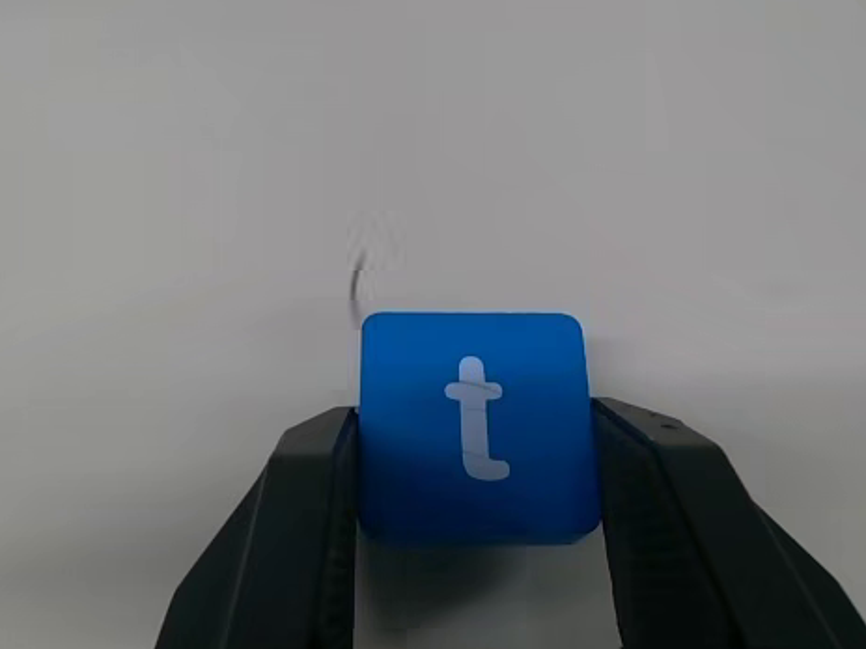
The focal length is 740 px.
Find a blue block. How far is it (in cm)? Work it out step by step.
Position in the image: (474, 429)
Edge pixels: (359, 428), (590, 428)
Apparent size = 590 - 359 = 231 px
Real size ≈ 3.0 cm
Depth = focal length · real size / apparent size = 740 · 3.0 / 231 = 9.6 cm
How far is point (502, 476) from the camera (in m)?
0.093
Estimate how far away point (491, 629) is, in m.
0.105
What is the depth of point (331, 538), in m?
0.069
